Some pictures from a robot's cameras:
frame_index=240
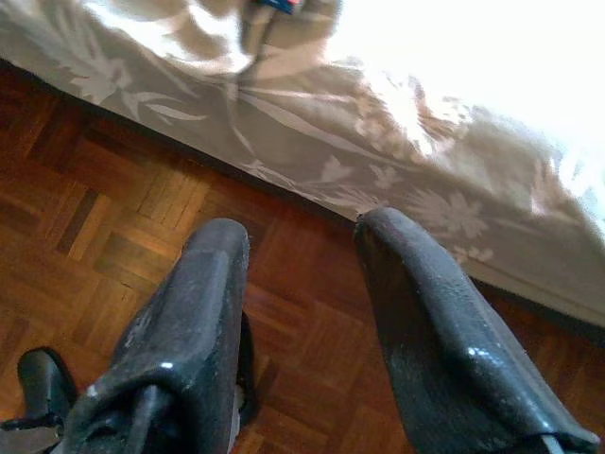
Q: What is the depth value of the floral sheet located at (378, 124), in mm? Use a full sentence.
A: The camera sees the floral sheet located at (378, 124) at a depth of 322mm.
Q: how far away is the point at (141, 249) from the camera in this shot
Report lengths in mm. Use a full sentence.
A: From where the picture was taken, the point at (141, 249) is about 711mm away.
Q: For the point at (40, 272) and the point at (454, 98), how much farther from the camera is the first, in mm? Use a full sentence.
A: The extra depth of the point at (40, 272) over the point at (454, 98) is 401mm.
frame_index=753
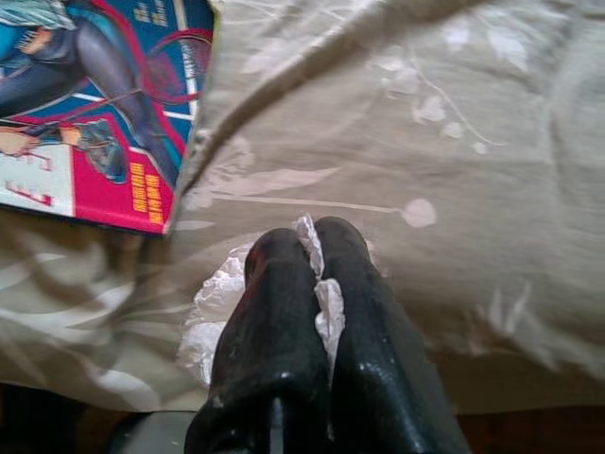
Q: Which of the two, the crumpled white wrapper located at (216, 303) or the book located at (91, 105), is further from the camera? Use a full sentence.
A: Of the crumpled white wrapper located at (216, 303) and the book located at (91, 105), the camera is farther from the book.
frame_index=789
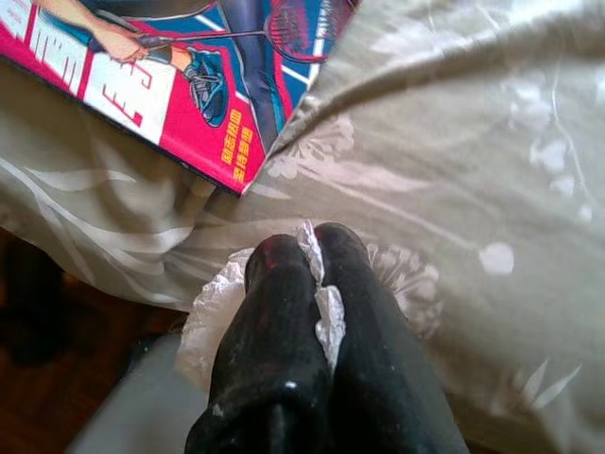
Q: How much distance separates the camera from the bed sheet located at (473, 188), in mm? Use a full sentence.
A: The distance between the camera and the bed sheet located at (473, 188) comes out to 250mm.
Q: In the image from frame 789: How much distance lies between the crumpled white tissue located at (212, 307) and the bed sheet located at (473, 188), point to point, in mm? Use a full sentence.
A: distance from the crumpled white tissue located at (212, 307) to the bed sheet located at (473, 188) is roughly 201mm
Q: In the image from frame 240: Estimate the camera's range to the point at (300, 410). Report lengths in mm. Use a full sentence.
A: The distance from the camera to the point at (300, 410) is 685mm.
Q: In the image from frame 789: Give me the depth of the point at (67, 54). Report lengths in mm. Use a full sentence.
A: In camera coordinates, the point at (67, 54) has a depth of 197mm.
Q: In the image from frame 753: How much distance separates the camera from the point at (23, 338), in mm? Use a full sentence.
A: The camera sees the point at (23, 338) at a depth of 239mm.
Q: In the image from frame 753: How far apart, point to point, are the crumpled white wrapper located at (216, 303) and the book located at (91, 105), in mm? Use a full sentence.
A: The actual distance between the crumpled white wrapper located at (216, 303) and the book located at (91, 105) is close to 179mm.
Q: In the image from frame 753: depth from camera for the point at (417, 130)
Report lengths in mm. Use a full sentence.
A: The distance from the camera to the point at (417, 130) is 281mm.
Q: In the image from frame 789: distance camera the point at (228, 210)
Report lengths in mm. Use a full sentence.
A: Seen from the camera, the point at (228, 210) lies at a depth of 234mm.
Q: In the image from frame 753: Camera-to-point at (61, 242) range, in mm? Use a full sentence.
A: Seen from the camera, the point at (61, 242) lies at a depth of 236mm.
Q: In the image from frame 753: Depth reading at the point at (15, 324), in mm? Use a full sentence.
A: By my estimate, the point at (15, 324) is 237mm from the camera.
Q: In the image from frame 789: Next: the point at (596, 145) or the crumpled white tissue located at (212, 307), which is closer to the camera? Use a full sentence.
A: The nearer to the camera, of the point at (596, 145) and the crumpled white tissue located at (212, 307), is the crumpled white tissue located at (212, 307).
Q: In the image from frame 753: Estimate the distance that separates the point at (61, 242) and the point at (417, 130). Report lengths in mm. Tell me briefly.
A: Straight-line distance, the point at (61, 242) to the point at (417, 130): 255mm.
